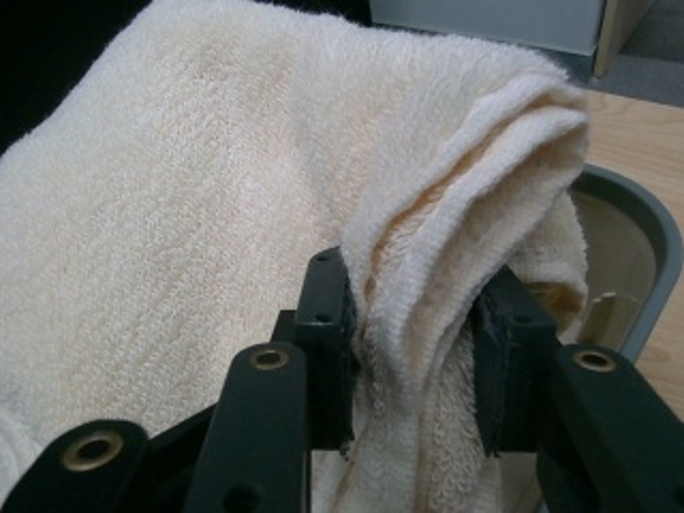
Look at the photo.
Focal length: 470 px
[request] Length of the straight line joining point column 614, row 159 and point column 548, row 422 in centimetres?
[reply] 27.4 cm
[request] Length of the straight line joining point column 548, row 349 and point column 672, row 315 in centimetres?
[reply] 19.7 cm
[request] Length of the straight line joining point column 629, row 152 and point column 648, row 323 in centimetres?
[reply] 20.3 cm
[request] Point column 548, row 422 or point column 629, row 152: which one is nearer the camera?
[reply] point column 548, row 422
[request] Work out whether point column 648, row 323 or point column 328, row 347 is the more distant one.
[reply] point column 648, row 323
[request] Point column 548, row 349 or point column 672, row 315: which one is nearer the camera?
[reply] point column 548, row 349
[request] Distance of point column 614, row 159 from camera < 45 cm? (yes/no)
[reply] yes
